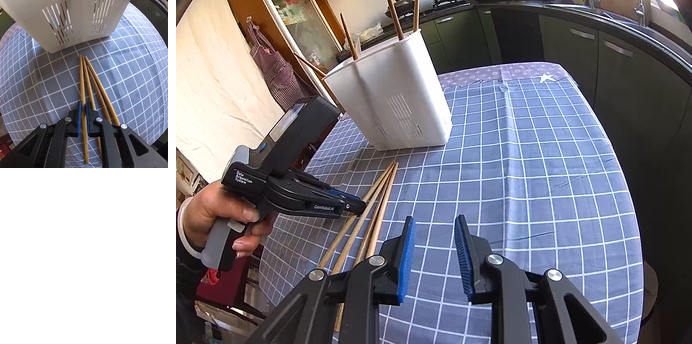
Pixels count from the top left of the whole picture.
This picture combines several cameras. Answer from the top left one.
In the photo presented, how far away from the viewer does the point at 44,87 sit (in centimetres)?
13.2

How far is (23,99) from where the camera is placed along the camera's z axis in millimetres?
131

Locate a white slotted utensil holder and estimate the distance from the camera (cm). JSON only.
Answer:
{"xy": [63, 22], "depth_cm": 7.0}

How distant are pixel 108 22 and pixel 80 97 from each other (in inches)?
5.11

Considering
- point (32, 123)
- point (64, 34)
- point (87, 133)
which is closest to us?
point (87, 133)

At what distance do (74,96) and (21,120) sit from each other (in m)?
0.147

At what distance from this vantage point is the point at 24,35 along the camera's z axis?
144 mm

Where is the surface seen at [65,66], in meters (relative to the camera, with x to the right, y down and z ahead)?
(-0.032, -0.030, 0.135)

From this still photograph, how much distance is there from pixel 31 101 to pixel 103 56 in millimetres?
165

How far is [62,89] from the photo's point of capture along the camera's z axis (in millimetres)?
132

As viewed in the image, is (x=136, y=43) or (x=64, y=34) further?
(x=136, y=43)

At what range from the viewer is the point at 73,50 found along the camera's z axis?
13.6cm

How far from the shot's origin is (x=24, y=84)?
134 mm

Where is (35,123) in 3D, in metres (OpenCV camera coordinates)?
(-0.099, 0.081, 0.128)

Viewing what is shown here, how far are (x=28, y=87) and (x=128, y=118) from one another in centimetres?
20.8

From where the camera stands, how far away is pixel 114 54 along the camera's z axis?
13.5 cm

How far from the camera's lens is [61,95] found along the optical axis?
0.131 m

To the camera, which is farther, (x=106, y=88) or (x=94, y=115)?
(x=106, y=88)
